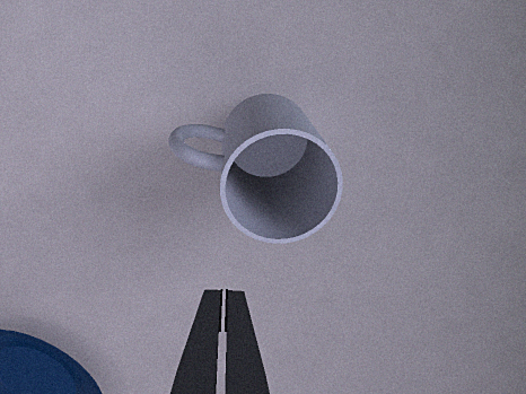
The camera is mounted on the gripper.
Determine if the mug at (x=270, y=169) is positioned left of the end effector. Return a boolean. False
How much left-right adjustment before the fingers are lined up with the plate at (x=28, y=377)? 23.6 centimetres to the left.
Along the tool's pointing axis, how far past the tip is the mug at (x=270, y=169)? 22.8 centimetres.
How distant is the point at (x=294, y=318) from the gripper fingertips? 31.0 centimetres.
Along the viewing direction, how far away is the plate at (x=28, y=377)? 43.4 centimetres.
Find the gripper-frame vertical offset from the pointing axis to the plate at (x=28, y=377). 29.3 centimetres down.
